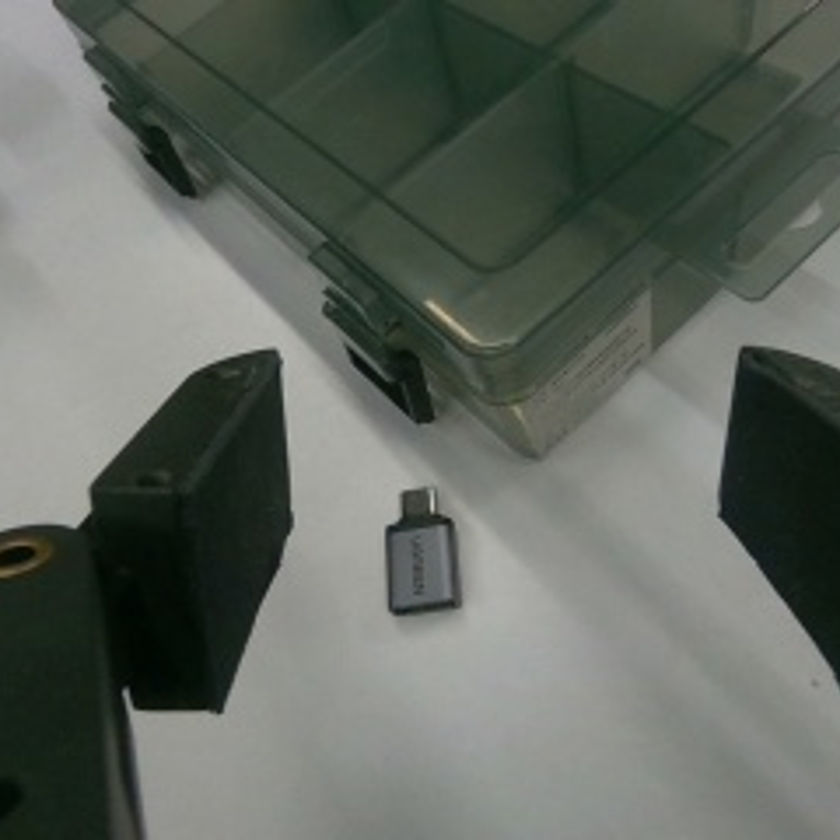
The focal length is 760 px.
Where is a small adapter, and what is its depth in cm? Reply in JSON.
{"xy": [421, 533], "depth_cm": 15.9}
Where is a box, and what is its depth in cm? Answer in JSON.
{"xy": [540, 166], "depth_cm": 16.1}
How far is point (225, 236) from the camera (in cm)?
22.7
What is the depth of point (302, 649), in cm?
16.1
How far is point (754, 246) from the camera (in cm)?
14.0
